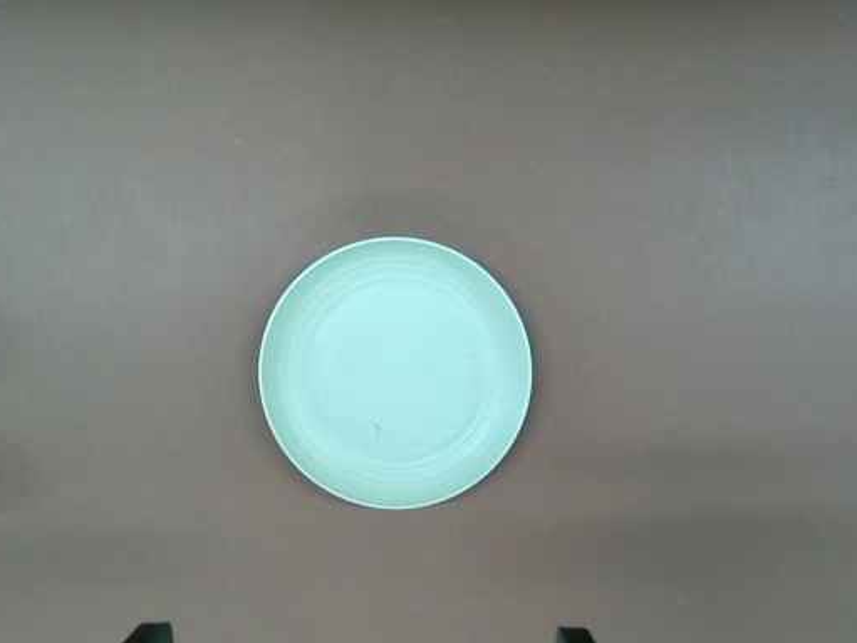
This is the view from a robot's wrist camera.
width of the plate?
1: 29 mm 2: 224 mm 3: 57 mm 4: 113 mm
2
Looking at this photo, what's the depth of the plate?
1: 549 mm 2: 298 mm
1
